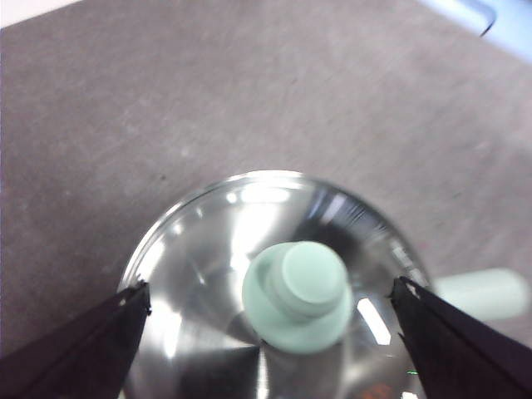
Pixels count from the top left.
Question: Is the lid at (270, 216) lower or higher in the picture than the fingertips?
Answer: higher

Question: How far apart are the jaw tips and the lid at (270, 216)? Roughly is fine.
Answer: 10 cm

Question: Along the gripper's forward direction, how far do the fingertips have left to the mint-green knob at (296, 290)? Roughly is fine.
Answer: 2 cm

